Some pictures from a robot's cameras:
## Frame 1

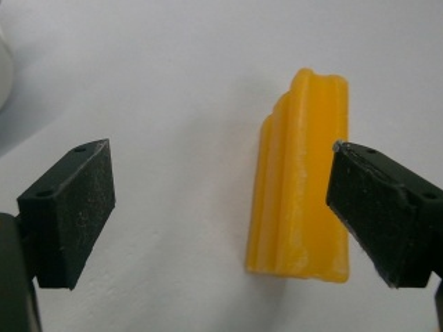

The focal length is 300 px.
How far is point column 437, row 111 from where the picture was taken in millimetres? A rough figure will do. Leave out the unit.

262

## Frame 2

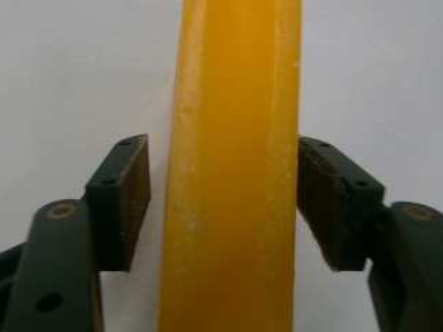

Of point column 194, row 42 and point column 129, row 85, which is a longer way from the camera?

point column 129, row 85

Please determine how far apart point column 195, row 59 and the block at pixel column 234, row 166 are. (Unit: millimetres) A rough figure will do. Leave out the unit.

26

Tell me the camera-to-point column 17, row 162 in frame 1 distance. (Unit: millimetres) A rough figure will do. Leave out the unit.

189

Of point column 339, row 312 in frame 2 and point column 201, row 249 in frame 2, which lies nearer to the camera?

point column 201, row 249 in frame 2

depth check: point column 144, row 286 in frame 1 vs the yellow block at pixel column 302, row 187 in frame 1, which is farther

point column 144, row 286 in frame 1

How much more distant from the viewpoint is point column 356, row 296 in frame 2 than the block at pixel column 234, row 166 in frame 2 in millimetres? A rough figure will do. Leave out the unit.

69

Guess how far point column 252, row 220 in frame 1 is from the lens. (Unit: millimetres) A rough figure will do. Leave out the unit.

198

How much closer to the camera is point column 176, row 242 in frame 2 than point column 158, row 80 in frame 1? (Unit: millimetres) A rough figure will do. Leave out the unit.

166

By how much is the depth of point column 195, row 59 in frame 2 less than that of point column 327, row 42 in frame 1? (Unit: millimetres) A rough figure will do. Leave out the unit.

197

